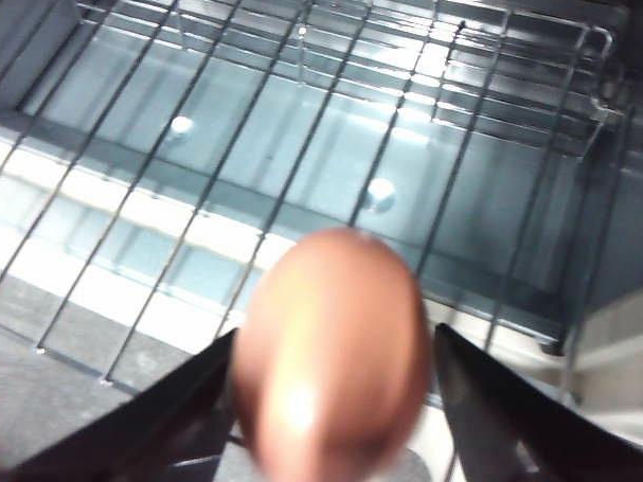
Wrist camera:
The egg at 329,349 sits 37 millimeters from the gripper's fingertips.
